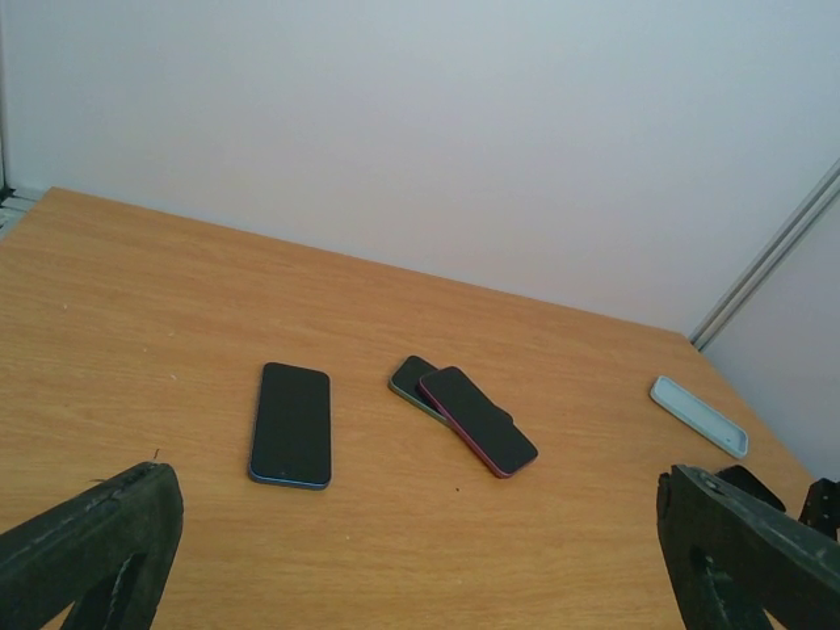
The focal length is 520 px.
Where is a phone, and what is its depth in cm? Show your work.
Location: (290, 449)
Edges: (255, 420), (330, 431)
Size in pixels = sqrt((330 - 255)^2 + (431 - 420)^2) = 76 px
Actual size: about 7.0 cm
Distance from the camera = focal length * actual size / size in pixels = 520 * 7.0 / 76 = 47.9 cm
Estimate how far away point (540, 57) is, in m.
0.656
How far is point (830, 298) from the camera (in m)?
0.833
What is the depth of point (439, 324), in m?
0.730
